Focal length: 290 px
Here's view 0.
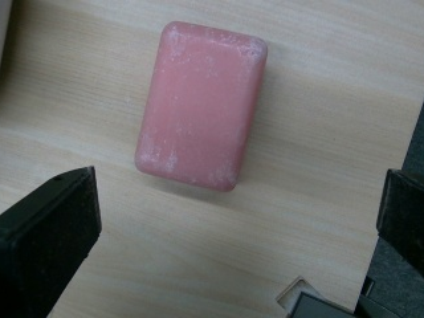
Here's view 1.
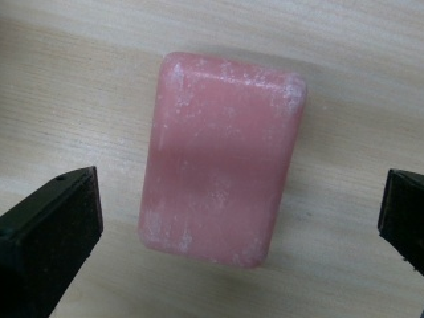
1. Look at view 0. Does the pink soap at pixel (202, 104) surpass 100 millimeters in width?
no
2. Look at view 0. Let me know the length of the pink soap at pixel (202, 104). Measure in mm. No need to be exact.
Somewhere around 74 millimeters.
